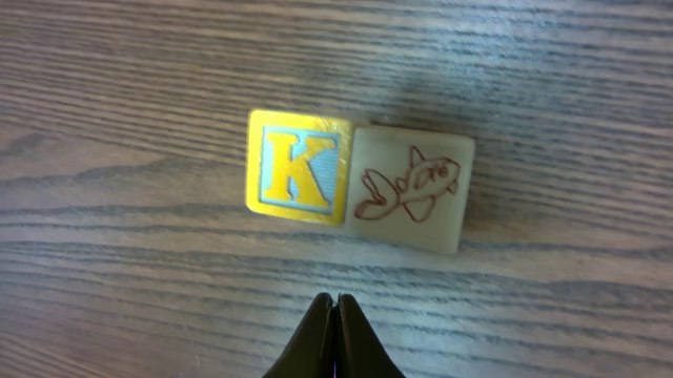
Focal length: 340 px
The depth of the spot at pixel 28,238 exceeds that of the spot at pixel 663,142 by 3 in.
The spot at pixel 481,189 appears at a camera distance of 4 in.
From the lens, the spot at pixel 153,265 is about 6 in away.
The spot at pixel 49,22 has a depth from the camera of 6 in.
